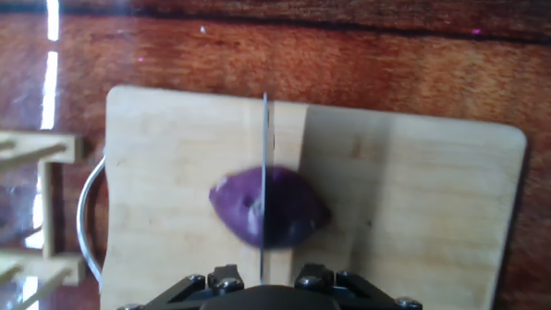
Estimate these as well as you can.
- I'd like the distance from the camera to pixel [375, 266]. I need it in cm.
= 35.1
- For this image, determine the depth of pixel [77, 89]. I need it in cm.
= 35.3
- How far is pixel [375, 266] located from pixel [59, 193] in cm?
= 28.0
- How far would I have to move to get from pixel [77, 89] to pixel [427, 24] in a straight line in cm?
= 29.3
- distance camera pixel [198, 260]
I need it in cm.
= 35.8
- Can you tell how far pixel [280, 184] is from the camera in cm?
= 32.1
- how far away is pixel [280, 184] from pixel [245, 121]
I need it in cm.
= 5.9
